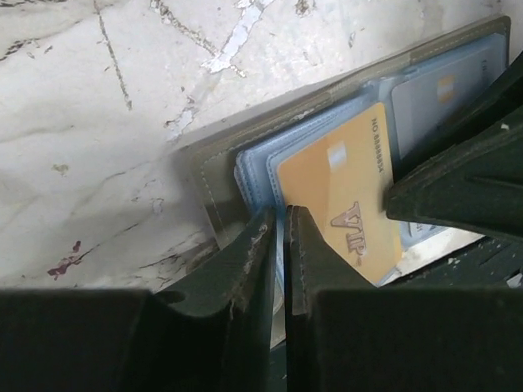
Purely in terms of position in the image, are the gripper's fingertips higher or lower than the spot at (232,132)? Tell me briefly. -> The gripper's fingertips are lower in the image.
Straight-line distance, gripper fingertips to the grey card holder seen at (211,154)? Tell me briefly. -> I estimate 3.3 centimeters.
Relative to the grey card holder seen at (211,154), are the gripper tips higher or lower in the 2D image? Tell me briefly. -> The gripper tips are lower in the 2D image.
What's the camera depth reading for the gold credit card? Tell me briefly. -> The camera is 16.3 centimeters from the gold credit card.
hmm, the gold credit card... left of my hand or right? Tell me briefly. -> Right, no doubt.
